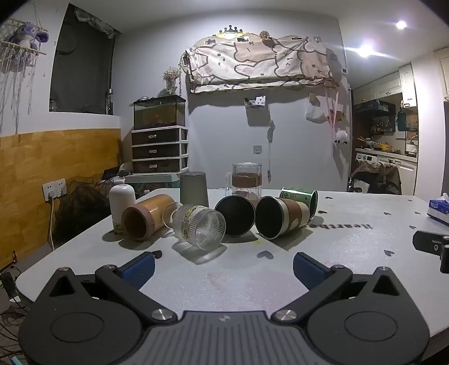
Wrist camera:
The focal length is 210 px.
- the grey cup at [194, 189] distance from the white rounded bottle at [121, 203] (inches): 6.5
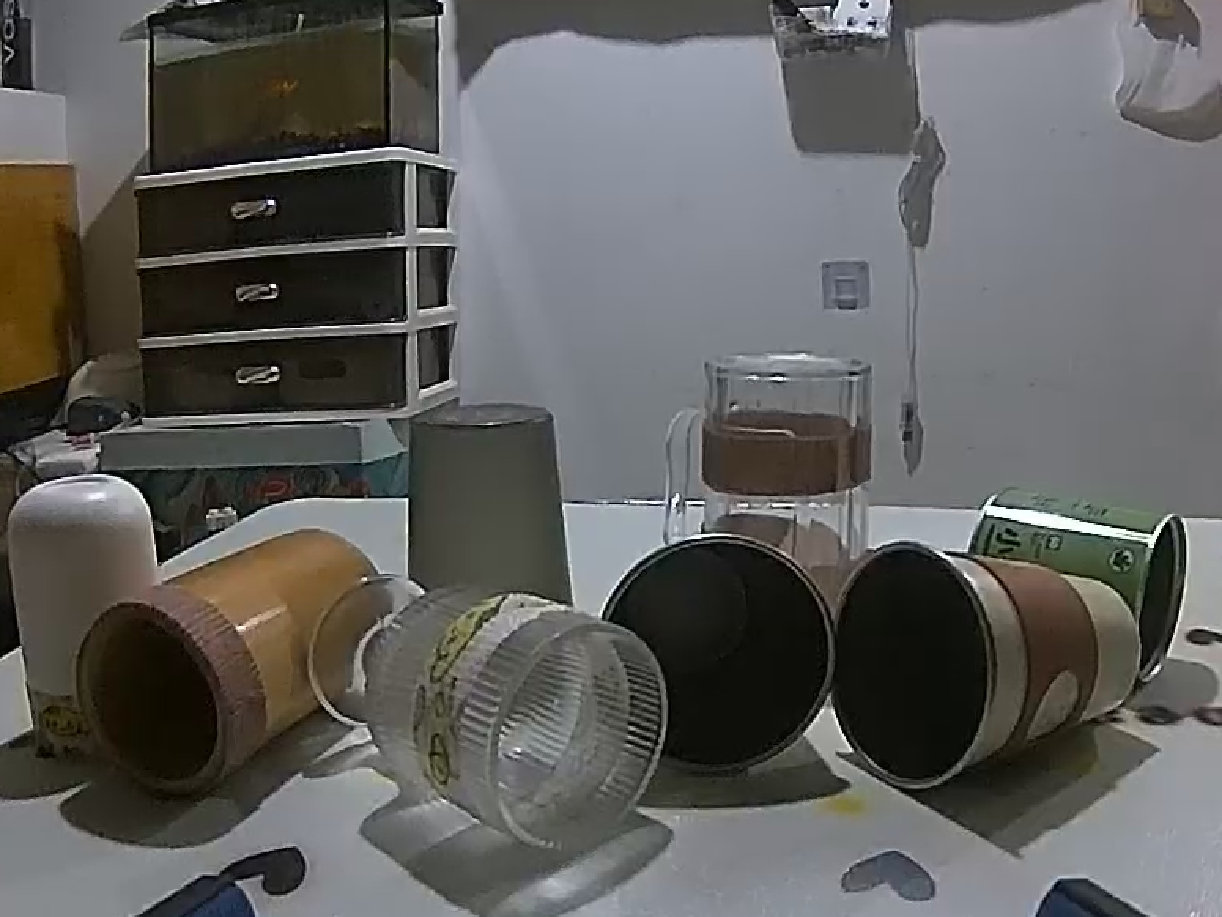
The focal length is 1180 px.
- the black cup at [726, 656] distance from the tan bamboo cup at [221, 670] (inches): 6.9
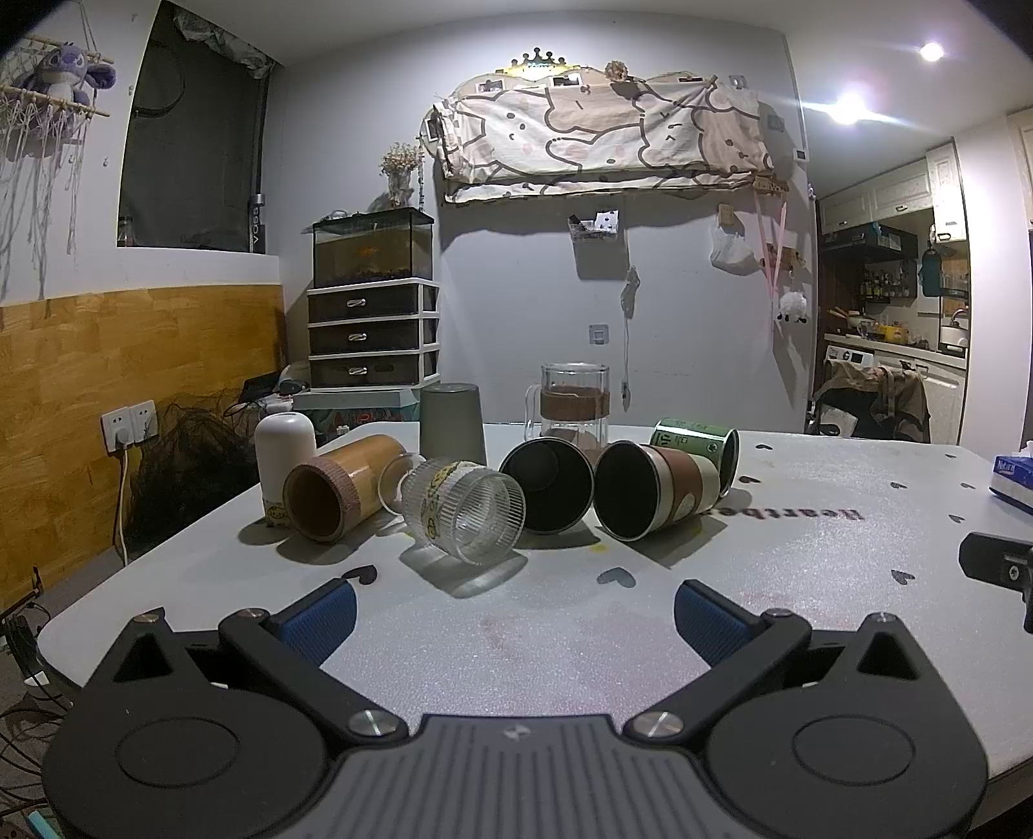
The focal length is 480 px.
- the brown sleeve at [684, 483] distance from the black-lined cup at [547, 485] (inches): 4.6
